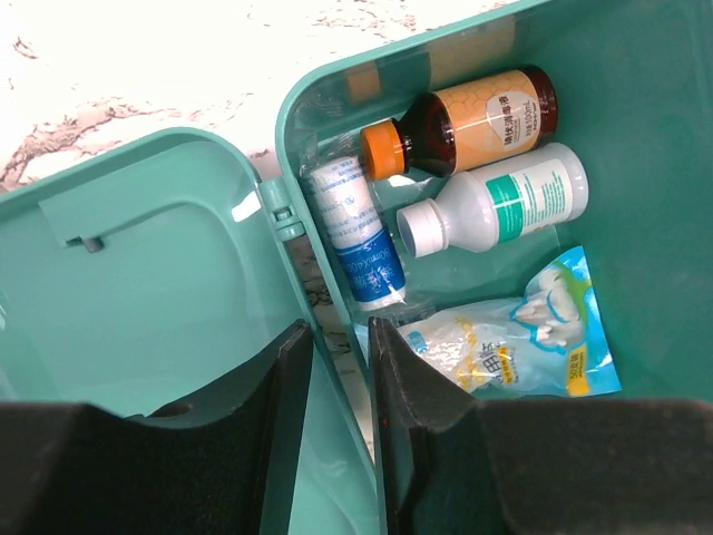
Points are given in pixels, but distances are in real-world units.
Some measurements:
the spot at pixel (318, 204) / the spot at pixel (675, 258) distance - 0.172 metres
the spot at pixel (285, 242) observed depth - 0.139 metres
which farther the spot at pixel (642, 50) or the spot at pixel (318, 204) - the spot at pixel (318, 204)
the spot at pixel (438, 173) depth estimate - 0.235 metres
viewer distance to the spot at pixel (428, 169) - 0.233 metres
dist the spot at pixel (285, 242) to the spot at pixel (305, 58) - 0.153 metres
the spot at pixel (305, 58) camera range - 0.244 metres
